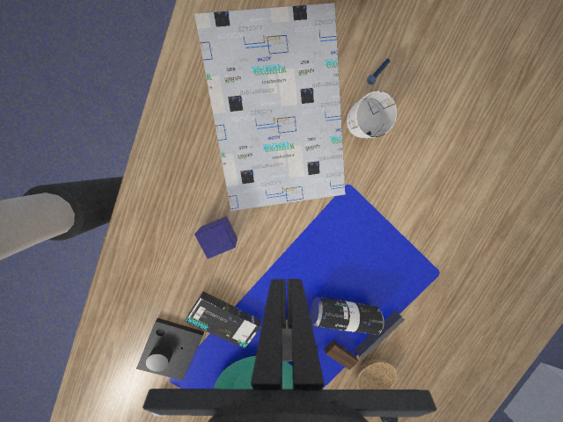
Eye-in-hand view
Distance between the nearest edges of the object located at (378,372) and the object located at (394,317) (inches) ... 0.8
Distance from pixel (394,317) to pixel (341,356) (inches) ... 5.5
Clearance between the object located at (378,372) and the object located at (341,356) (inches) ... 0.6
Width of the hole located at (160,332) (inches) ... 0.6
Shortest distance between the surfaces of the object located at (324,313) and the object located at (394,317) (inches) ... 1.3
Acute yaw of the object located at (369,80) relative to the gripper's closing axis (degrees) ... 48
